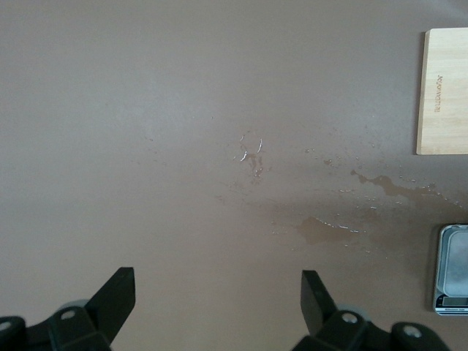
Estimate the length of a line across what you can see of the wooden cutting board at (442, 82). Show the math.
Real size ≈ 23.9 cm
Edges: (442, 28), (442, 153)
Apparent size = 153 - 28 = 125 px
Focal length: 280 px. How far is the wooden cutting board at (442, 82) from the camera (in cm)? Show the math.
Distance = focal length × real size / apparent size = 280 × 23.9 / 125 = 53.5 cm
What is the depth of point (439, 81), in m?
0.549
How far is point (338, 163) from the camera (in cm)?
58.6
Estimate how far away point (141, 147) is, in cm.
58.7
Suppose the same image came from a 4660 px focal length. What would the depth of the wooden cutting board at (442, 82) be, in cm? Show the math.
Distance = focal length × real size / apparent size = 4660 × 23.9 / 125 = 891.0 cm
